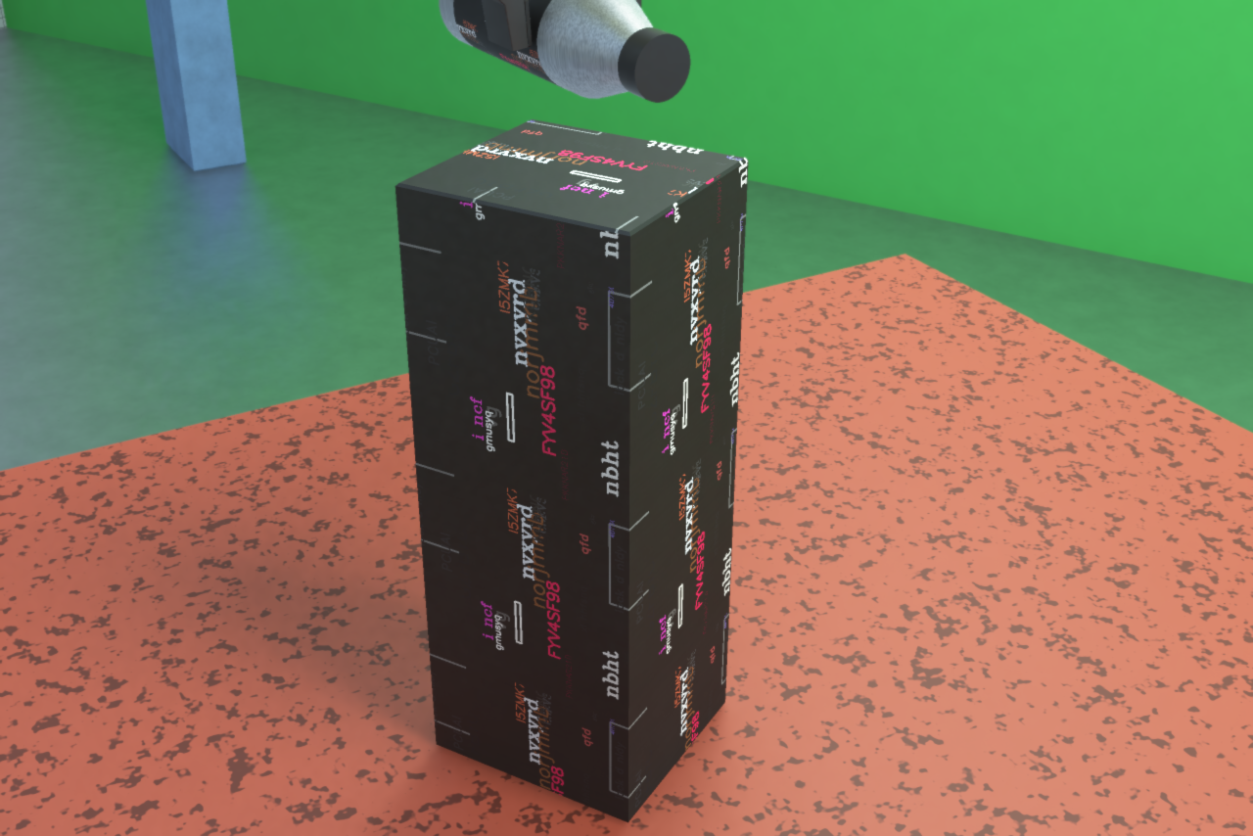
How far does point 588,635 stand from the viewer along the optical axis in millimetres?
448

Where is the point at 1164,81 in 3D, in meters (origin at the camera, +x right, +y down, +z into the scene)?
(0.951, -0.595, 2.685)

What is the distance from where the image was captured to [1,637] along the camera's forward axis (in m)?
0.559

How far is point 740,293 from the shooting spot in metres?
0.451

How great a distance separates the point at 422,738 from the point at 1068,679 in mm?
228

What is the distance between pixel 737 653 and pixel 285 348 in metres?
2.049

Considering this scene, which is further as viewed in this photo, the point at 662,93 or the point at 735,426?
the point at 662,93

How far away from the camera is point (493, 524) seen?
17.67 inches

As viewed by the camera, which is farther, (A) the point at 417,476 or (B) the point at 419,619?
(B) the point at 419,619

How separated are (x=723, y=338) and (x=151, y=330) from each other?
89.39 inches

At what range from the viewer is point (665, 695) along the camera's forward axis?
47.6 centimetres

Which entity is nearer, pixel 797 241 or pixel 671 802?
pixel 671 802

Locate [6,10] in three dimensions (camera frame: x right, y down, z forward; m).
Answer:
(-1.765, -1.161, 4.323)

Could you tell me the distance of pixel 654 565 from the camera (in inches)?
17.47

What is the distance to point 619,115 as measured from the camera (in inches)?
131.43

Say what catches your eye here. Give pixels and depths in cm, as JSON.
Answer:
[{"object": "bottle", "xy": [584, 46], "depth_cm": 67.1}]

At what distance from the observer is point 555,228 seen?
392 millimetres
